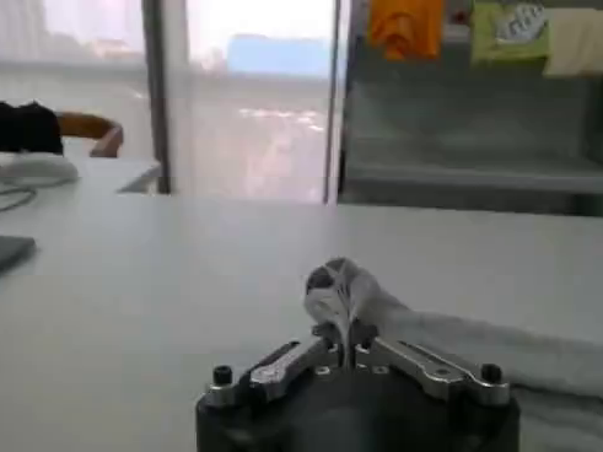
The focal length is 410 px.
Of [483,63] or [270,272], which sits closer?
[270,272]

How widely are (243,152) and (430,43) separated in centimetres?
94.7

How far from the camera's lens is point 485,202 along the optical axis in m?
1.50

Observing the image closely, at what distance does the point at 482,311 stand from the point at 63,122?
1.71m

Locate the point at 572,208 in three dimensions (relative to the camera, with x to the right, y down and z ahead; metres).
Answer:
(1.035, -0.068, 1.490)

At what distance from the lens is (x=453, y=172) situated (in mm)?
1105

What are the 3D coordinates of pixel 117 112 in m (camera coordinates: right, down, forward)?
(-0.764, -0.472, 1.719)

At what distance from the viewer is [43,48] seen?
164.9cm

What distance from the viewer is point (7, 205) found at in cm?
51.9

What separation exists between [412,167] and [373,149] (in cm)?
21.6

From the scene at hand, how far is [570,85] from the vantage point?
4.525 ft

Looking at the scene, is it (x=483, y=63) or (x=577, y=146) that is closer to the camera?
(x=483, y=63)

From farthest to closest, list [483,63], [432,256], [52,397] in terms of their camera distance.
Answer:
[483,63] > [432,256] > [52,397]

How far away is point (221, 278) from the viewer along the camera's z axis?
1.208ft

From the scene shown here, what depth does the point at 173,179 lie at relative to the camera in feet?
5.89

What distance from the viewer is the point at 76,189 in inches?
23.42

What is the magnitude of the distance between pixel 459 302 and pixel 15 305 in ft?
1.17
